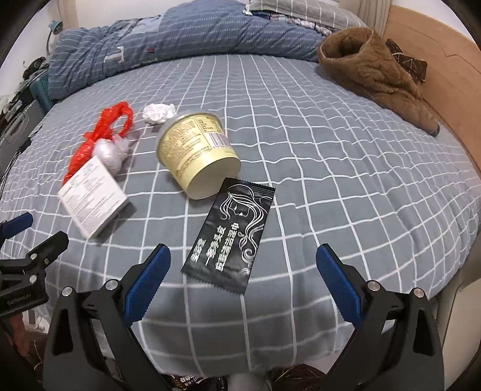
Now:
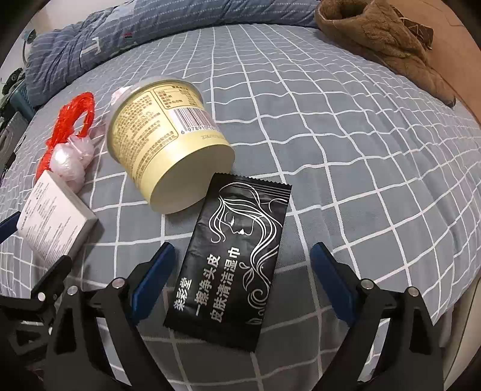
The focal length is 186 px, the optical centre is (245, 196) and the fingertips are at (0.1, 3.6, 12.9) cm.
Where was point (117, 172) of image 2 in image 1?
[149, 170]
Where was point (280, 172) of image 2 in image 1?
[269, 181]
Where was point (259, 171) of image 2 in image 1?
[255, 179]
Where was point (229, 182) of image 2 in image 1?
[235, 183]
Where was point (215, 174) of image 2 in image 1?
[226, 178]
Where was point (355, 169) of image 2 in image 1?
[325, 183]
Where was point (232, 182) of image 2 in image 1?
[237, 184]
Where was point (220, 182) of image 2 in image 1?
[229, 183]
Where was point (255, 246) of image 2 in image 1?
[248, 223]
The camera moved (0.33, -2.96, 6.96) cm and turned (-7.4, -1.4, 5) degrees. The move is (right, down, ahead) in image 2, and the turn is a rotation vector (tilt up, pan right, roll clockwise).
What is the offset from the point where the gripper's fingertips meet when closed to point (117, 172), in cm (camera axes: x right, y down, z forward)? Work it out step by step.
Same point in image 1: (149, 170)
Lens distortion: too large to triangulate
Estimated depth ≈ 16.0 cm
Right of the camera ≈ -13.4 cm
Down from the camera ≈ -2.5 cm
Offset = (right, down, depth) - fingertips = (-13.4, -2.5, 16.0) - (0.1, 3.6, 12.9) = (-13.5, -6.1, 3.1) cm
Between the fingers? no
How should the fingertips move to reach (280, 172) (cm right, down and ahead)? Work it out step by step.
Same point in image 1: (269, 181)
Lens distortion: small
Without the rotation = (269, 181) rotated by (7.4, 1.4, -5) degrees = (272, 154)
Parallax in y = 154 - 172 = -18 px
Pixels from centre = 154 - 196 = -42 px
Depth = (focal length · move down - pixels from centre · move ahead) / parallax = (186 · (-2.96) - (-42) · 6.96) / (-18) = (-550.56 - (-292.32)) / (-18) = -258.24 / (-18) = 14.3 cm
Right of the camera = (x - centre x) · depth / focal length = (280 - 245) · 14.3 / 186 = 2.7 cm
Down from the camera = (y - centre y) · depth / focal length = (172 - 196) · 14.3 / 186 = -1.8 cm
Offset = (right, down, depth) - fingertips = (2.7, -1.8, 14.3) - (0.1, 3.6, 12.9) = (2.6, -5.4, 1.4) cm
Between the fingers? no
